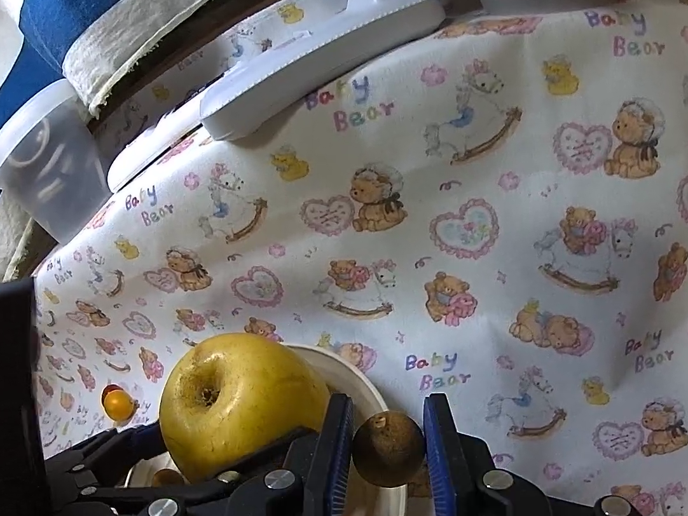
<question>Is the small brown round fruit seen at [389, 447] to the right of the apple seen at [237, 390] or to the left of it, in the image?</question>
<answer>right</answer>
<question>Is the small brown round fruit seen at [389, 447] more than 1 centimetre in width? Yes or no?</question>
<answer>yes</answer>
